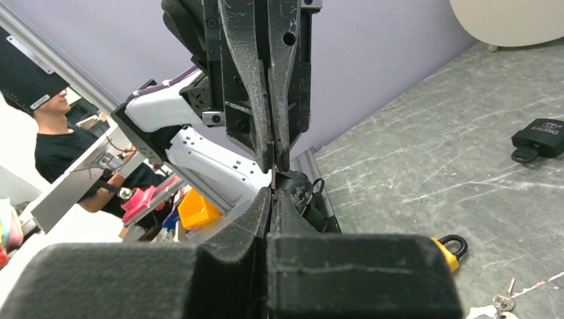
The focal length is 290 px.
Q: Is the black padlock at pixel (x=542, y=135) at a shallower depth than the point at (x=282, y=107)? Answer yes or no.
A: no
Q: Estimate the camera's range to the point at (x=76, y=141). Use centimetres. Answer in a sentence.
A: That's 136.9 cm.
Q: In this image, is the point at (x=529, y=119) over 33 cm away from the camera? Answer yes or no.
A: yes
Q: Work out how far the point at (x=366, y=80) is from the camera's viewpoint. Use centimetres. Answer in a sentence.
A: I'd estimate 71.9 cm.
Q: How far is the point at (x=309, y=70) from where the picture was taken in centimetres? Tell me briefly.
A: 20.3 cm, roughly.
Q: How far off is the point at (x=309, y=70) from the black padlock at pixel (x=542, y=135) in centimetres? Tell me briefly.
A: Best guess: 37.8 cm.
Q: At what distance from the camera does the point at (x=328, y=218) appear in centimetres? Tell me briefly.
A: Depth: 56.1 cm.
